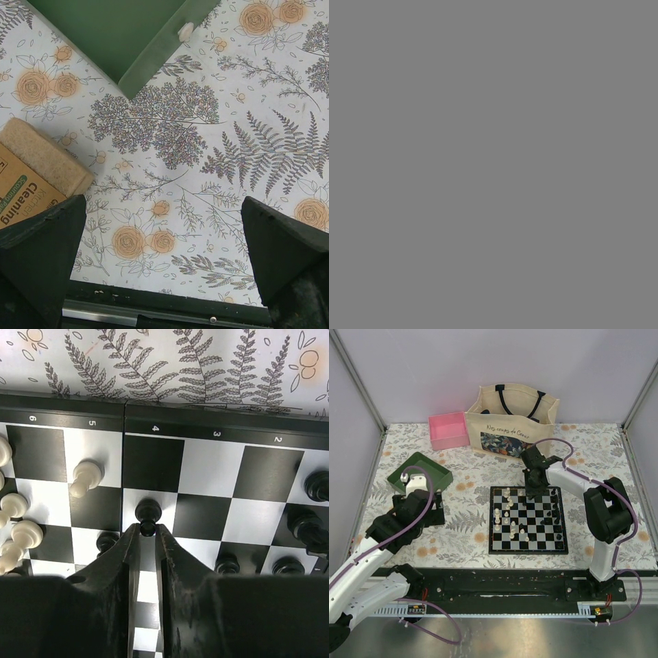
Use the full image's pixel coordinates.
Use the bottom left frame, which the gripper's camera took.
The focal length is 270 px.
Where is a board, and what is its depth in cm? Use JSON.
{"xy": [208, 465], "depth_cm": 14.6}
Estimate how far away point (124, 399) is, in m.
0.148
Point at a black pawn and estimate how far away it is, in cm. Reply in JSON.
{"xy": [148, 511], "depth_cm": 15.5}
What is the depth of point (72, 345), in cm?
13.7
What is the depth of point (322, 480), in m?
0.140
